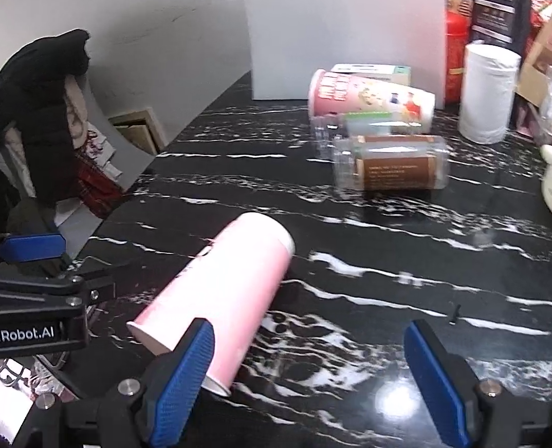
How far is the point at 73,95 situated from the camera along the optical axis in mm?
794

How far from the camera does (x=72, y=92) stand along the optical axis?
787mm

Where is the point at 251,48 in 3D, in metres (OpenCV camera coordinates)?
(-0.054, -0.336, 0.539)

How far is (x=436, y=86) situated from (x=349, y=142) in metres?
0.239

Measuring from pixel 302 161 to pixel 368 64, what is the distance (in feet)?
0.674

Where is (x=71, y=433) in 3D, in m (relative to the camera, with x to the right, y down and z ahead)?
(-0.060, 0.057, 0.060)

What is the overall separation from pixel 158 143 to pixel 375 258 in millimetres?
1070

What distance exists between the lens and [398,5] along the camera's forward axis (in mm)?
364

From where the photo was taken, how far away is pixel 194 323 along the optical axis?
0.113m

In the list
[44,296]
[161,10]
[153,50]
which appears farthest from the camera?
[153,50]

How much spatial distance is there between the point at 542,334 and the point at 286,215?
290 millimetres

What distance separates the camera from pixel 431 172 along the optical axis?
29.3 cm

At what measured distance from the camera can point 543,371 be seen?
0.165m

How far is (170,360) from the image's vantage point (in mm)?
91

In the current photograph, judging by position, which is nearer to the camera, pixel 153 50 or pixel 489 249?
pixel 489 249

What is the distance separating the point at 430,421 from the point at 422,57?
476 mm

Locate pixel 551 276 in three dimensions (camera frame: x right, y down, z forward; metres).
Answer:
(0.265, 0.049, 0.216)

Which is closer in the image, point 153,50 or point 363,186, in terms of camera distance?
point 363,186

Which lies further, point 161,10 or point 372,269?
point 161,10

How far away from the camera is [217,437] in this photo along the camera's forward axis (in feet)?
0.666

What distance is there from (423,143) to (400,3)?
0.255 metres

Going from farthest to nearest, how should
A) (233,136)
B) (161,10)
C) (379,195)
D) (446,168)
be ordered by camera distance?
1. (161,10)
2. (233,136)
3. (379,195)
4. (446,168)

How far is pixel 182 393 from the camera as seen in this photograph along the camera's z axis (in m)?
0.085
